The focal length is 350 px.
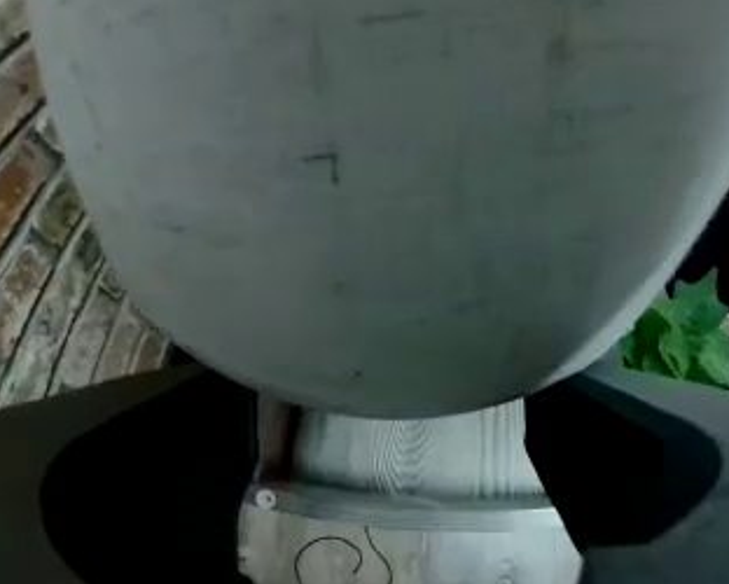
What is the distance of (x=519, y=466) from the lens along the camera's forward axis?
242mm

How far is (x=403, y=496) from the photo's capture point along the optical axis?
0.754 ft

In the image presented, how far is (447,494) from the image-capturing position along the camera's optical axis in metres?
0.237

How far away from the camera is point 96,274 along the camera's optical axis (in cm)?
37.1

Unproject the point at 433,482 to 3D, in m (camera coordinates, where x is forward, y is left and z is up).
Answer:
(0.242, -0.044, -0.132)

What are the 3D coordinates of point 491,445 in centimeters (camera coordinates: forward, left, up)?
(25.0, -8.7, -11.3)

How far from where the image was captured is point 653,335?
0.188 meters

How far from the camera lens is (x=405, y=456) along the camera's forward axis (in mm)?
251

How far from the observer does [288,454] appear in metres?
0.254

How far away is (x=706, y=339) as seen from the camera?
0.187 m

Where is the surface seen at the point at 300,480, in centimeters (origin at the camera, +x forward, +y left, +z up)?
(24.2, 4.3, -12.8)

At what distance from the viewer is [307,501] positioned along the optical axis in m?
0.190
